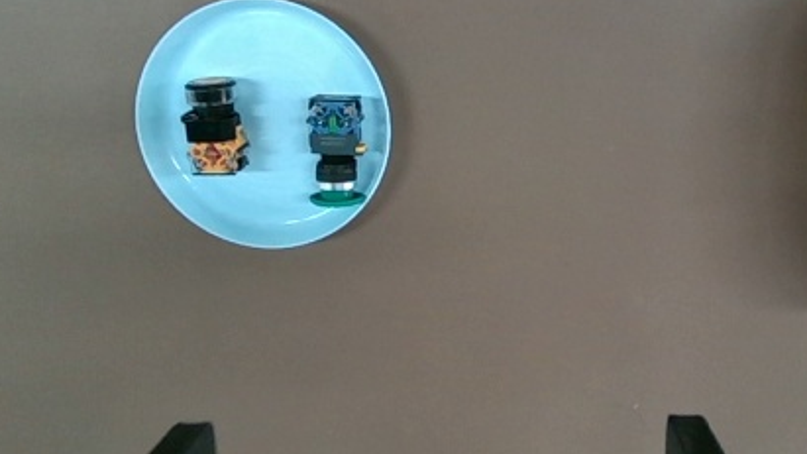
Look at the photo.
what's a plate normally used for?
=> It's normally used for holding or serving food.
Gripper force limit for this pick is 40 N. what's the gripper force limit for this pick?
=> The gripper force limit is 40 N.
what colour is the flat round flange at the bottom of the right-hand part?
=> green
Distance and direction, both horizontal and vertical, from the gripper's aim to the blue-and-green component seen at (334, 144)? No need to be exact.
=> left by 103 millimeters, up by 32 millimeters
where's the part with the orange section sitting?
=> on the plate
